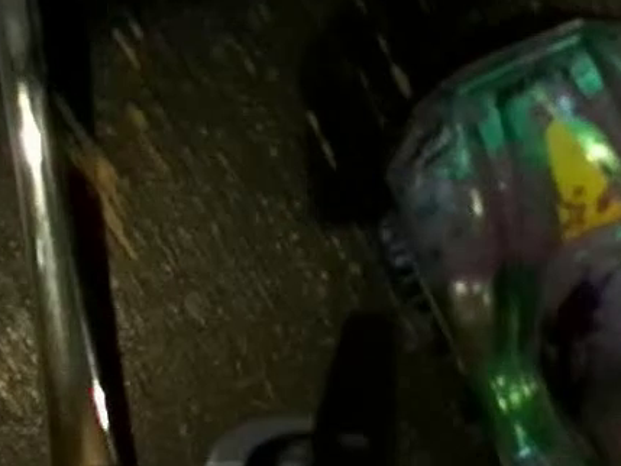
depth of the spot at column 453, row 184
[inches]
about 5.7 inches
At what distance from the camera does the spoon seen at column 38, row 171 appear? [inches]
about 6.7 inches
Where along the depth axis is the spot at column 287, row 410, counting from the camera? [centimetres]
about 19.0 centimetres
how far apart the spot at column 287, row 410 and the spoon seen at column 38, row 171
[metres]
about 0.058 metres
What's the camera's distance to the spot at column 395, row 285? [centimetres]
about 16.3 centimetres
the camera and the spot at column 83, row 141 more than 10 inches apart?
nope
